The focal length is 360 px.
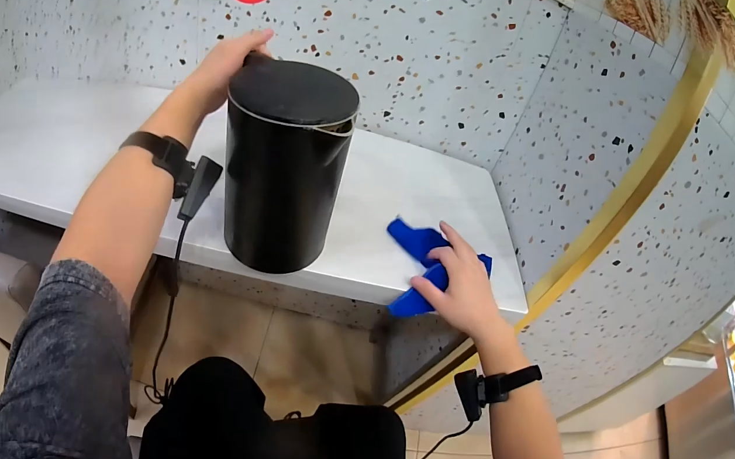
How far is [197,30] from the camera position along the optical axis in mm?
590

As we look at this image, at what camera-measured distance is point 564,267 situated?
0.472 meters

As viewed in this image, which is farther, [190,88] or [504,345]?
[504,345]

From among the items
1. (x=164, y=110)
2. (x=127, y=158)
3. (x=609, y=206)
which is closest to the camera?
(x=127, y=158)

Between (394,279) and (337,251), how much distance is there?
8.8cm

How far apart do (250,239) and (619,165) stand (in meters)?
0.496

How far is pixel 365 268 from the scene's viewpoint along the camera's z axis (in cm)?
49.1

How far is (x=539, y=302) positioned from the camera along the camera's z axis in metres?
0.522

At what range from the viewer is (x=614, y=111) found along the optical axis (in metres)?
0.411

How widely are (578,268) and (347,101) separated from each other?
0.396 m

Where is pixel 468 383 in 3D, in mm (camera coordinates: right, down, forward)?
(144, 203, 442)

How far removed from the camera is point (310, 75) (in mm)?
343

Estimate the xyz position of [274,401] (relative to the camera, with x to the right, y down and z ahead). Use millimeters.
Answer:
(-283, 561, 1045)

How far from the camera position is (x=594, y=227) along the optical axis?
427 millimetres

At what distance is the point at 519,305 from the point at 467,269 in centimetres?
13.4

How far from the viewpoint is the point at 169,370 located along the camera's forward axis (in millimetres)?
962

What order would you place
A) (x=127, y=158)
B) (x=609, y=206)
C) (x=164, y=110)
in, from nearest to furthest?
1. (x=127, y=158)
2. (x=164, y=110)
3. (x=609, y=206)

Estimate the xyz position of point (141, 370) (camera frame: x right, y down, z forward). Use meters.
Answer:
(-0.714, 0.469, 0.936)

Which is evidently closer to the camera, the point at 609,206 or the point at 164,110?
the point at 164,110

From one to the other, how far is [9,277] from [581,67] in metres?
0.948

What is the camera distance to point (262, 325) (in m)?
1.256

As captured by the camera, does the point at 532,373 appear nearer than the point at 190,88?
No

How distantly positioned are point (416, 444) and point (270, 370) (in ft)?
1.877
